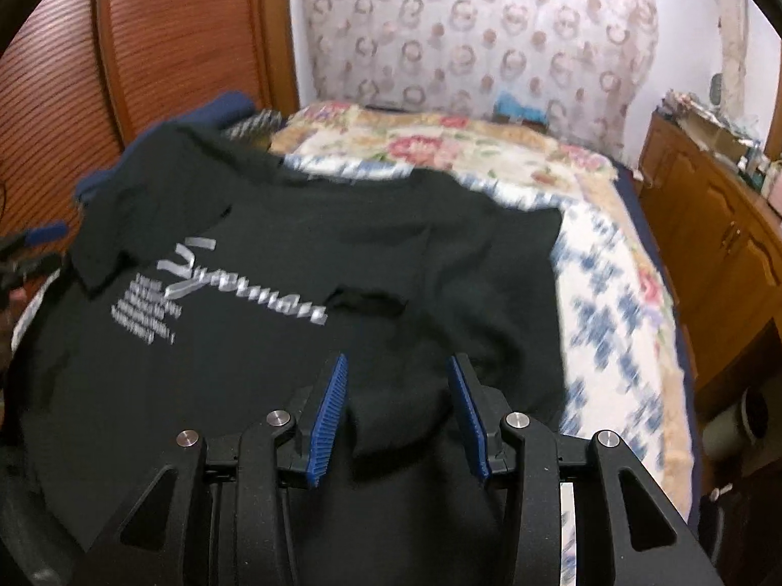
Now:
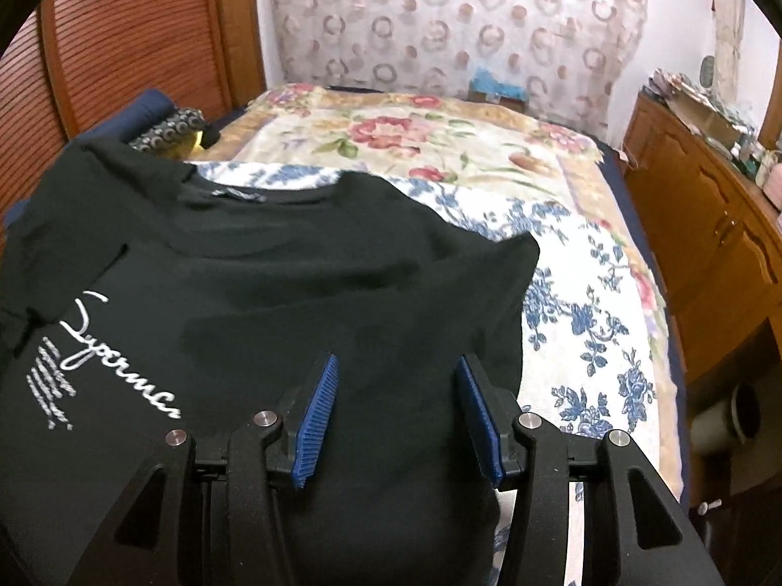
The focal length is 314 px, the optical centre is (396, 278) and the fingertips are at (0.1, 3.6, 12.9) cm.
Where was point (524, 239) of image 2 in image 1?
[552, 210]
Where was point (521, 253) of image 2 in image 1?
[545, 222]
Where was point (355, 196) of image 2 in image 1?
[426, 183]
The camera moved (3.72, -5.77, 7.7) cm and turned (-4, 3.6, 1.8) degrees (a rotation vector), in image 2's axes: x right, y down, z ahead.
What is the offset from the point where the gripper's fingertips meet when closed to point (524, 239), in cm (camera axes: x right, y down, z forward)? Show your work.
In image 1: (552, 210)
Lens distortion: too large to triangulate
Estimated depth ~ 15.7 cm
Right of the camera ~ 6.9 cm
Down from the camera ~ -2.1 cm
Offset = (right, down, depth) - fingertips = (6.9, -2.1, 15.7) - (0.1, 3.6, 12.9) = (6.8, -5.7, 2.8) cm
Would the fingertips close on that exact spot? no
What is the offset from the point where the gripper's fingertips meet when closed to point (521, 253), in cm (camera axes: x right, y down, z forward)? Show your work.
In image 1: (545, 222)
Lens distortion: too large to triangulate
Estimated depth ~ 15.1 cm
Right of the camera ~ 6.4 cm
Down from the camera ~ -1.3 cm
Offset = (right, down, depth) - fingertips = (6.4, -1.3, 15.1) - (0.1, 3.6, 12.9) = (6.3, -4.9, 2.2) cm
Would the fingertips close on that exact spot? no
